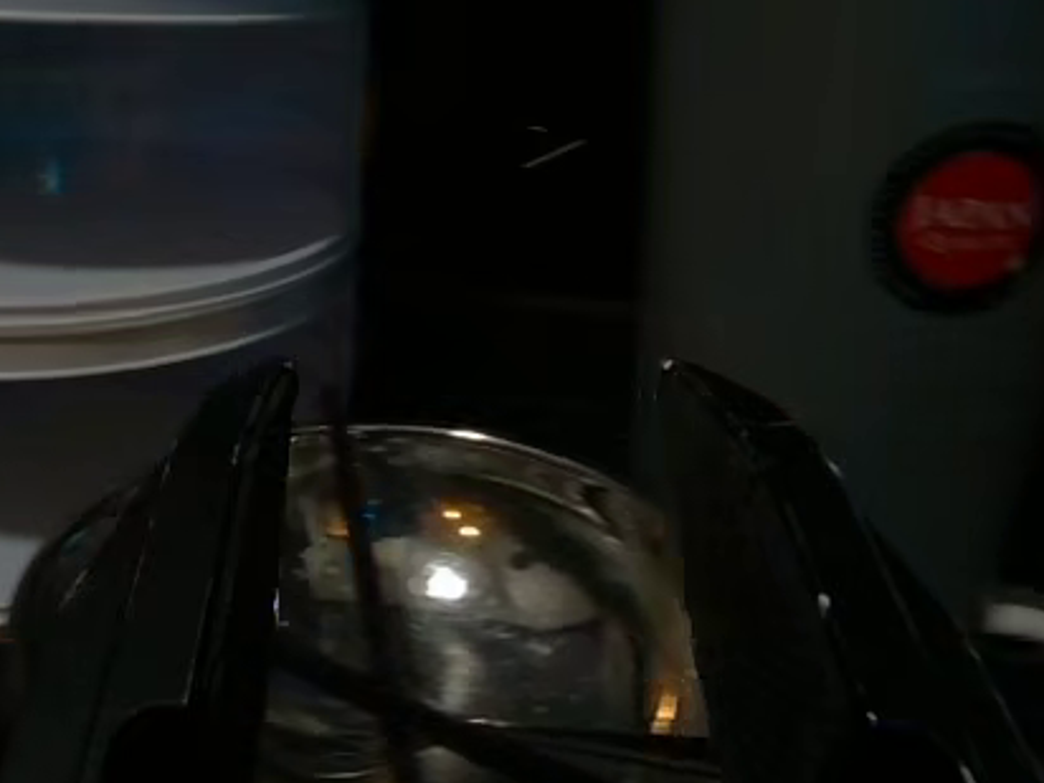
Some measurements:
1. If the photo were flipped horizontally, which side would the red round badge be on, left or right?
left
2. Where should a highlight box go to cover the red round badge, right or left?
right
